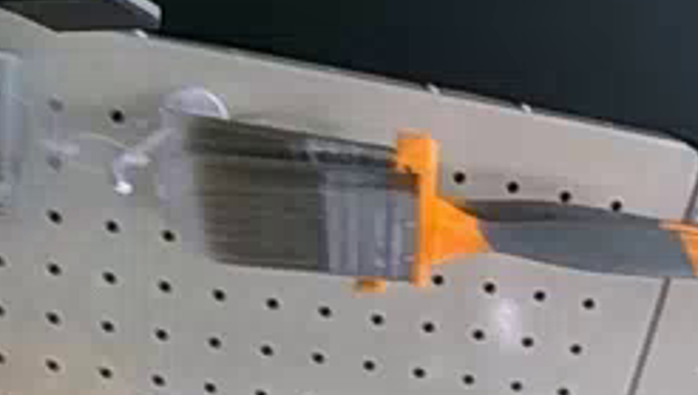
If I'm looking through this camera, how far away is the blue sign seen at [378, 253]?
I don't see any blue sign in this image.

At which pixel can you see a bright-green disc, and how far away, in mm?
The camera can't see the bright-green disc from here.

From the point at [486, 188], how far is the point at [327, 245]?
approx 114mm

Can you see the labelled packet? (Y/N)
N

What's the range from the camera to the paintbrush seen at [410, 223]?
Roughly 227mm from the viewpoint.

